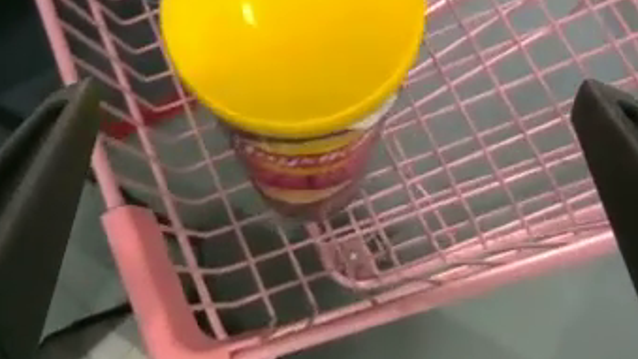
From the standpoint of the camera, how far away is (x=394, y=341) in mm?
909

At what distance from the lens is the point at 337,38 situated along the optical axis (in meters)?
0.151

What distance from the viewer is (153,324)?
0.248 meters

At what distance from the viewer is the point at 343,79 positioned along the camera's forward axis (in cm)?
15.2

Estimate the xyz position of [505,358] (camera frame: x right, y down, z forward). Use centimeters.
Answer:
(25.6, 24.6, 89.2)

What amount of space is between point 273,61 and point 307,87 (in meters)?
0.011

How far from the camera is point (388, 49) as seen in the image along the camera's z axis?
0.153m

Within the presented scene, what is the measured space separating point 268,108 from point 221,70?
0.050 feet

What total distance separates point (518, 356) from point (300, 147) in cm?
80.5

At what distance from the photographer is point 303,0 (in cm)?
15.2

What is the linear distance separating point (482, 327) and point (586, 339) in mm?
137

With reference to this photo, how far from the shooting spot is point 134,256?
251 millimetres

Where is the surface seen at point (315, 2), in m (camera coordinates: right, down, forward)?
(-0.001, -0.044, 0.152)

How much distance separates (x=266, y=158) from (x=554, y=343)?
0.797 m

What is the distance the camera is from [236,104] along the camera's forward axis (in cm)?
15.2

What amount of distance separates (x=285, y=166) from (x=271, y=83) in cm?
5.8

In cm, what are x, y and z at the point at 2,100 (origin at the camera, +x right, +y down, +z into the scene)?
(-50.4, -12.5, 94.2)

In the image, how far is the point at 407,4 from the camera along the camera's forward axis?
0.509 ft
